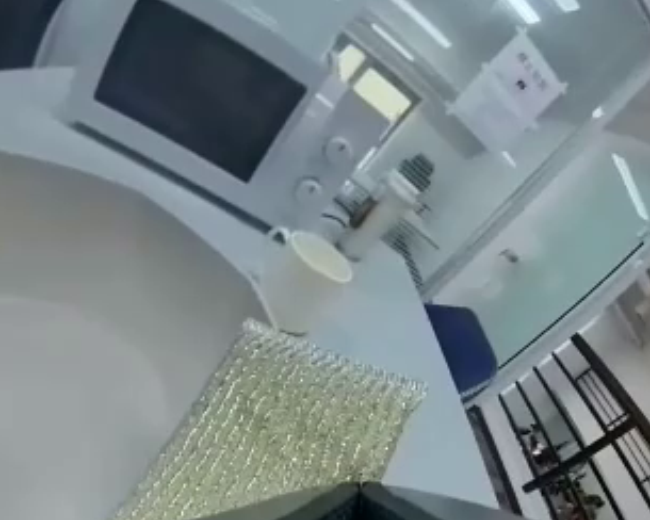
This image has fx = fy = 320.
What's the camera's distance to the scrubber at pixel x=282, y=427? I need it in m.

I'd estimate 0.111 m.

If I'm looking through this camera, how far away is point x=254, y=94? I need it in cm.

It's about 44.0 cm away.

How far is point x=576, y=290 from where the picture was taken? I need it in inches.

Its depth is about 69.5 in.

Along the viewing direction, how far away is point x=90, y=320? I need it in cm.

That's 22.1 cm.

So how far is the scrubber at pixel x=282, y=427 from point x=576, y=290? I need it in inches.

Just about 92.9 in.

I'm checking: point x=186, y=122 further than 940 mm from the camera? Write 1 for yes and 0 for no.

0

